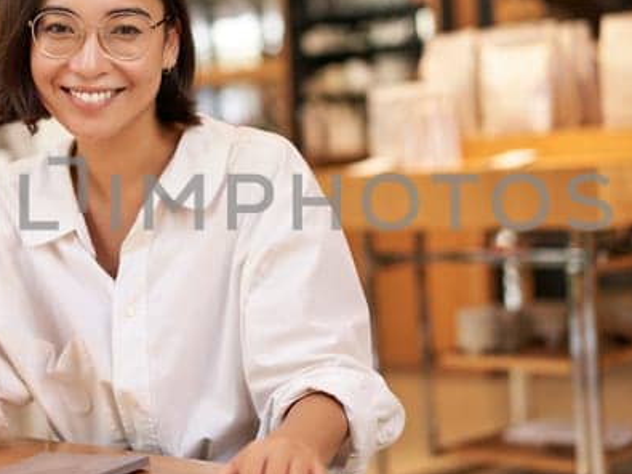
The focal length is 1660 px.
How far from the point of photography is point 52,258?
164cm

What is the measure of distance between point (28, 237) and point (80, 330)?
0.35 ft

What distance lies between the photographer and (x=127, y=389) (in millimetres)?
1602

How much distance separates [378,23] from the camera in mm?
5855

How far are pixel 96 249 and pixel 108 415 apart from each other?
0.17 m

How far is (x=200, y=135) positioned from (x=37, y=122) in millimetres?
195

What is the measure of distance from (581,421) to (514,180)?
57cm

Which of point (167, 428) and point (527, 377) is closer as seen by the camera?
point (167, 428)

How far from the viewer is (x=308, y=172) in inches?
63.1

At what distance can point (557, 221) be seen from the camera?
3656 mm

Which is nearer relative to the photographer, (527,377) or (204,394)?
(204,394)

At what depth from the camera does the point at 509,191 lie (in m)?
3.72

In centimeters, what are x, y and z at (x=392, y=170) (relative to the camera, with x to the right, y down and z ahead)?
(18, -16, 404)

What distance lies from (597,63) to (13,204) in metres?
2.72

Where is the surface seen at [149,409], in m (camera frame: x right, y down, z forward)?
(-0.16, 0.17, 1.60)

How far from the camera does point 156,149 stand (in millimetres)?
1645

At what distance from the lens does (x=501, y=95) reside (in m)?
4.16

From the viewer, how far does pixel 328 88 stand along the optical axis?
6.01 meters

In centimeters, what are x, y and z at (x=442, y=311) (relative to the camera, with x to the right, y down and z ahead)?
(45, 27, 604)

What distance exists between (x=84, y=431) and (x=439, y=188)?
2.31 meters
